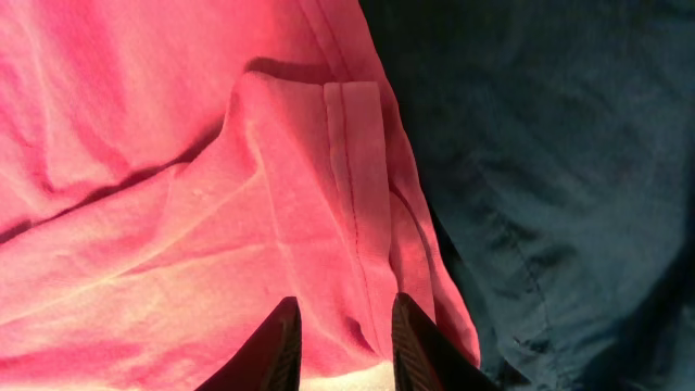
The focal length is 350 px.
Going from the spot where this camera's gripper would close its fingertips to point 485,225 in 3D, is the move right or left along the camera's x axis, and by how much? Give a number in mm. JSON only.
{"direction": "right", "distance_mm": 52}

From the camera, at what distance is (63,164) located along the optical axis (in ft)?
0.487

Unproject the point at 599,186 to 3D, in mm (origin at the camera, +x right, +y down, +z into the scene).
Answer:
(90, -3, 123)

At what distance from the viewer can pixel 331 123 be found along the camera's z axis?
121mm

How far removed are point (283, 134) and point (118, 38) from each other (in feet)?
0.250

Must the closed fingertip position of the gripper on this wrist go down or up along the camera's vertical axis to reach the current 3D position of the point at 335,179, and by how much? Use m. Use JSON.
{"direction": "up", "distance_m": 0.040}

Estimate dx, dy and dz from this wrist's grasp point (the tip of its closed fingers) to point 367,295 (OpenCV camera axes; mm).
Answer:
(9, 4, 41)

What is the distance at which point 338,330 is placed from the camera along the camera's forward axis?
15.1cm

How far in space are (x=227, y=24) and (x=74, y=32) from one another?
6.1cm

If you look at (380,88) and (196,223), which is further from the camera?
(196,223)

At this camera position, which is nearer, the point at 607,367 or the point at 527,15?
the point at 527,15

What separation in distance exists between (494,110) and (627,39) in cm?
4.5

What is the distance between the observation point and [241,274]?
158 millimetres

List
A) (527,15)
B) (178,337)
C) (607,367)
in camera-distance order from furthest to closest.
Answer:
1. (178,337)
2. (607,367)
3. (527,15)

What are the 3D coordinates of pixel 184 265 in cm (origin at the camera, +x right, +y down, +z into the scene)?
(-7.3, 3.3, 15.9)

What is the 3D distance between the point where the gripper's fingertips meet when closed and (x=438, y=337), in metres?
0.031

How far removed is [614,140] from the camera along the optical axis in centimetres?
12.0

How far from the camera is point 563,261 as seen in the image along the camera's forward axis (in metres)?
0.131

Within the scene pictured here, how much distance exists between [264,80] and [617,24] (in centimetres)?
11.7

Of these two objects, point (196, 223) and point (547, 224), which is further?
point (196, 223)

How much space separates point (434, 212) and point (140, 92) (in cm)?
12.4

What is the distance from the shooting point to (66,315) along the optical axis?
0.578ft

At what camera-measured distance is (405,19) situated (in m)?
0.119

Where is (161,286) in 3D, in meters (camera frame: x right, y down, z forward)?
(-0.086, 0.043, 0.164)

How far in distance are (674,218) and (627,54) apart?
60 millimetres

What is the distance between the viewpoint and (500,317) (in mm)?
133

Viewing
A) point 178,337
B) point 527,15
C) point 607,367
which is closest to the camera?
point 527,15
